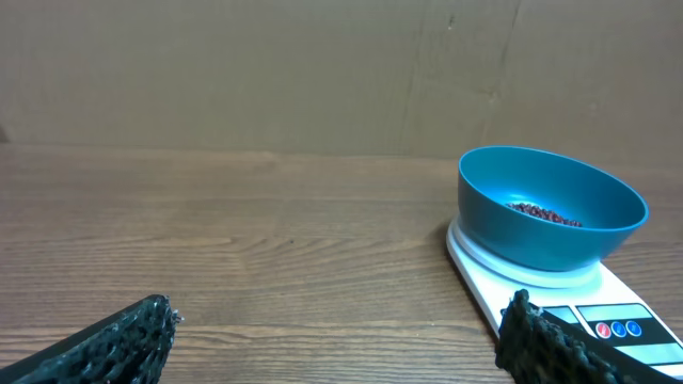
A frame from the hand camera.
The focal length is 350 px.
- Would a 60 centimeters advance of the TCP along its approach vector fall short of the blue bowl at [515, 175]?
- No.
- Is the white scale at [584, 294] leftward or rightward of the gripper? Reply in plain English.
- To line up with the white scale at [584, 294], the gripper must shift right.
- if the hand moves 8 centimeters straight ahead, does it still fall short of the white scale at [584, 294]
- Yes.
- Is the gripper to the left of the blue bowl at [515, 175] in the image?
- Yes.
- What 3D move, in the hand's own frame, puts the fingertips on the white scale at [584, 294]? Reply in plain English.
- The TCP reaches the white scale at [584, 294] after a tool-frame translation of 22.4 centimeters right, 15.3 centimeters down and 17.5 centimeters forward.
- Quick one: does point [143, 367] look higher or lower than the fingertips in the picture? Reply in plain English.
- In the picture, point [143, 367] appears lower than the fingertips.
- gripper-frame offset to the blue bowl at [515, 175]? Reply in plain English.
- Using the gripper's own axes, the move from the fingertips to the blue bowl at [515, 175] is 21.0 centimeters right, 9.3 centimeters down and 31.6 centimeters forward.
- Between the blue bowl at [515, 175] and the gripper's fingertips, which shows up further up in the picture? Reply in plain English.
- In the picture, the blue bowl at [515, 175] appears further up.
